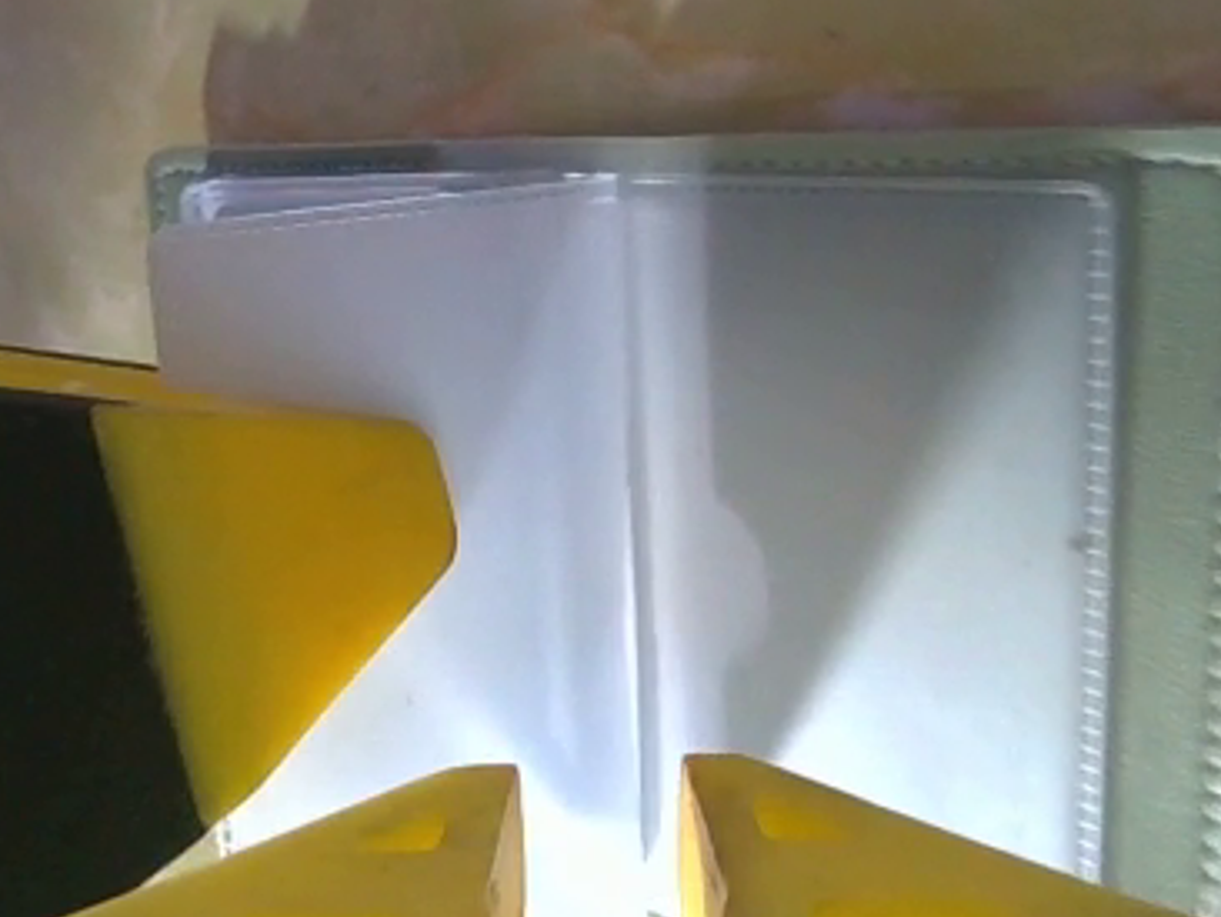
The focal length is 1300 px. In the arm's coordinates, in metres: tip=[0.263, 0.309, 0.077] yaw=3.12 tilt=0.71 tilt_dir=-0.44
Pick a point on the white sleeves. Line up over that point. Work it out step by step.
White sleeves: pixel (835, 478)
Going straight down, the gripper lands at: (925, 590)
Error right in the image ~ -0.010 m
Error up in the image ~ 0.011 m
Image right, in the arm's axes = (cos(yaw), sin(yaw)) = (cos(3.12), sin(3.12)) = (-1.000, 0.022)
Image up, in the arm's axes = (-sin(yaw), cos(yaw)) = (-0.022, -1.000)
Move = error right * image right + error up * image up = -0.010 * (-1.000, 0.022) + 0.011 * (-0.022, -1.000) = (0.010, -0.011) m
Target = tip + move = (0.263, 0.309) + (0.010, -0.011) = (0.273, 0.298) m
Distance to move = sqrt(0.010**2 + (-0.011)**2) = 0.015 m
Already lined up (within 0.02 m)? 0.015 < 0.02, so yes
